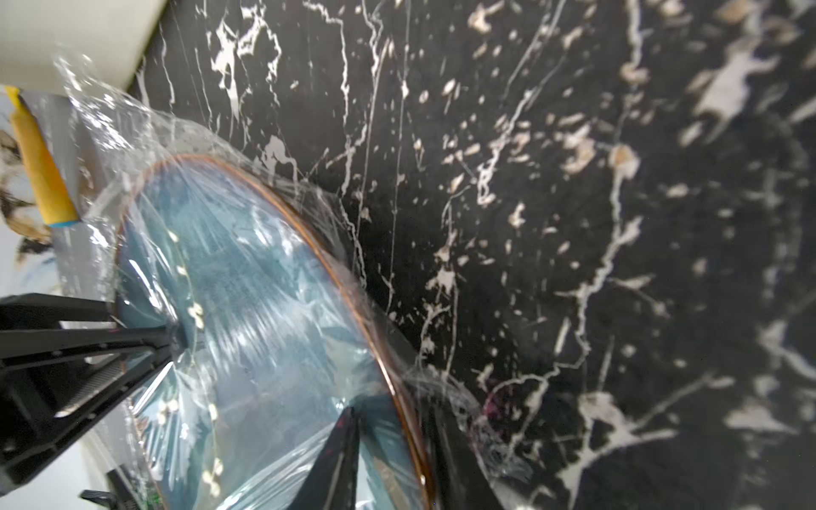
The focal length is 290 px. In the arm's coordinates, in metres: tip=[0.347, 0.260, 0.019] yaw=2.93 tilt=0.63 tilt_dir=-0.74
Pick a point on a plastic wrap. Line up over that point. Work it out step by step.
Plastic wrap: at (182, 275)
Where the gripper would land: (397, 422)
Error right in the image ≈ -0.115 m
Error up in the image ≈ 0.035 m
Image right, in the arm's axes = (cos(yaw), sin(yaw)) = (cos(2.93), sin(2.93)) = (-0.978, 0.210)
Image up, in the arm's axes = (-sin(yaw), cos(yaw)) = (-0.210, -0.978)
Move = error right × image right + error up × image up = -0.115 × (-0.978, 0.210) + 0.035 × (-0.210, -0.978) = (0.105, -0.058) m
New position = tip + move = (0.347, 0.260) + (0.105, -0.058) = (0.452, 0.202) m
Length of the move = √(0.105² + (-0.058)²) = 0.120 m
Lined up before moving (within 0.02 m)? 0.120 ≥ 0.02, so no
